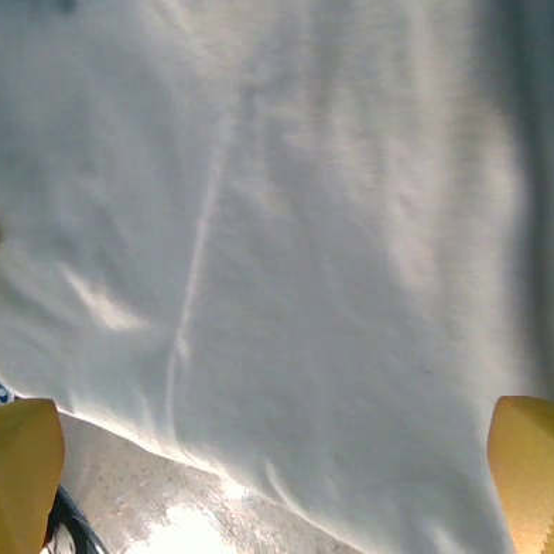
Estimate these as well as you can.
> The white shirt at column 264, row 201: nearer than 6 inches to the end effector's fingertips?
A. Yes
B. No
A. Yes
